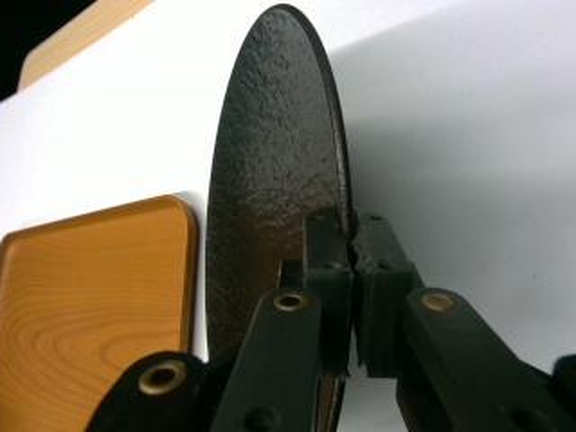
Prompt: In this picture, how far from the camera is the plate at 276,180 (centimeters)? Answer in a sentence.
Response: From where the picture was taken, the plate at 276,180 is about 17.6 cm away.

Prompt: How much distance separates the camera from pixel 558,166 (centimeters)? Answer in a sentence.
Response: In this image, the depth of pixel 558,166 is roughly 16.1 cm.

Prompt: Please give distance of pixel 323,247 from the plate at 276,180. Use centimeters. Answer in a sentence.
Response: Measured point to point, pixel 323,247 and the plate at 276,180 are 9.3 cm apart.

Prompt: Which is closer to the camera if you compare pixel 357,105 and pixel 323,247? Answer in a sentence.
Response: Of pixel 357,105 and pixel 323,247, the shallower in depth is pixel 323,247.

Prompt: How far is pixel 42,155 beyond pixel 411,413 as seen from the camera (centimeters)? Answer in a sentence.
Response: Seen from the camera, pixel 42,155 lies further off than pixel 411,413 by about 45.1 cm.

Prompt: What's the range from the camera to pixel 486,269 (centimeters)? Tell me briefly.
Response: The depth at pixel 486,269 is 17.1 cm.

Prompt: Is the separation between pixel 198,123 and the camera under 10 cm?
Response: no

Prompt: Please compute the straight-line distance between pixel 42,155 and pixel 558,166. Use centimeters. Tell me briefly.
Response: Between pixel 42,155 and pixel 558,166, the distance is 56.4 cm.

